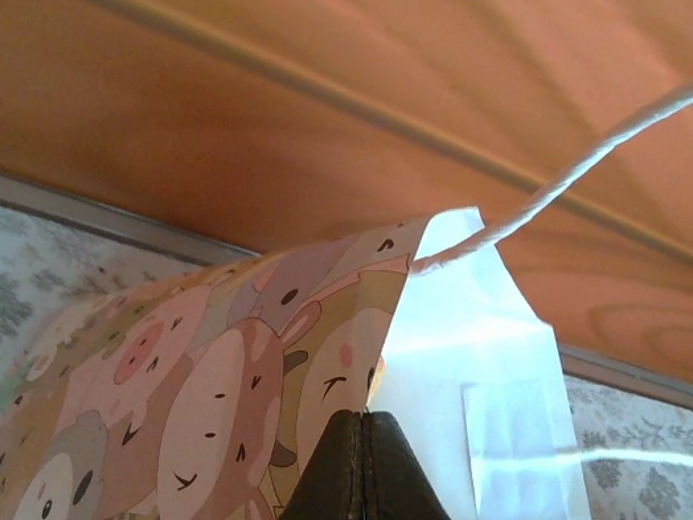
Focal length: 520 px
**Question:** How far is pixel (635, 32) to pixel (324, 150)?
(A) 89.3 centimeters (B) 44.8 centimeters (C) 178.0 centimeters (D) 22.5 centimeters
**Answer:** D

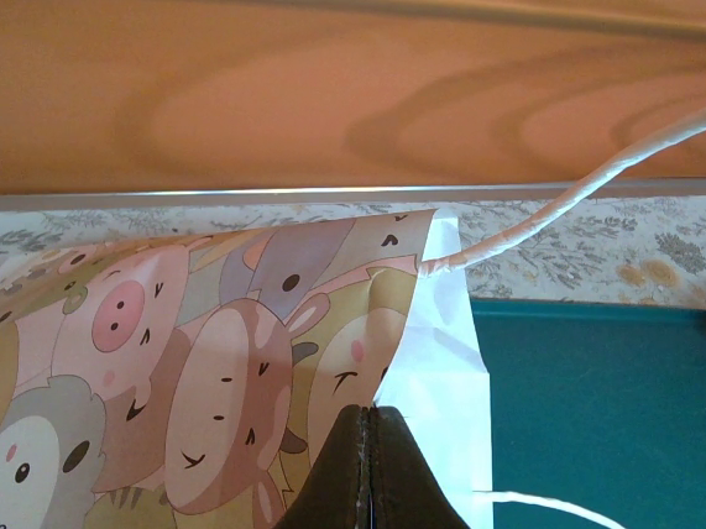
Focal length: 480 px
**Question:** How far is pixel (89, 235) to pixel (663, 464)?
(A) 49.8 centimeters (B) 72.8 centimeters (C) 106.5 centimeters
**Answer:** A

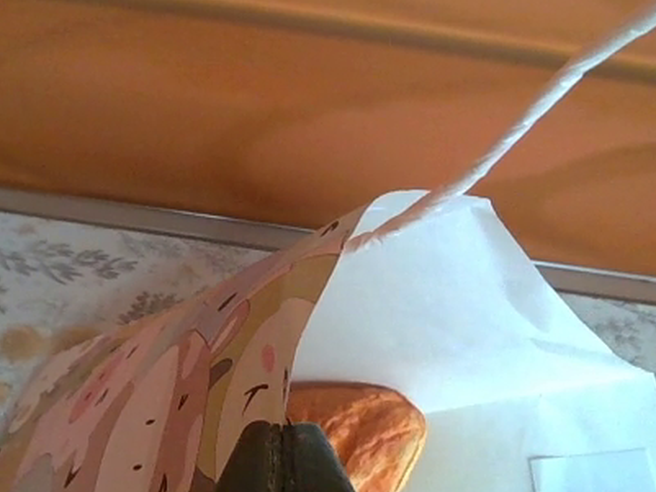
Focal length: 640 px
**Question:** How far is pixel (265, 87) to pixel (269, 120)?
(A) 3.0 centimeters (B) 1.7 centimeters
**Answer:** A

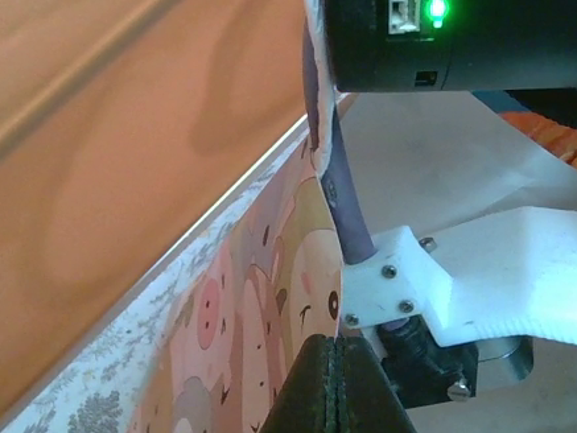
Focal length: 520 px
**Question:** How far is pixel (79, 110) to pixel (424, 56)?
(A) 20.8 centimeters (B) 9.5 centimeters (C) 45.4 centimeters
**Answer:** C

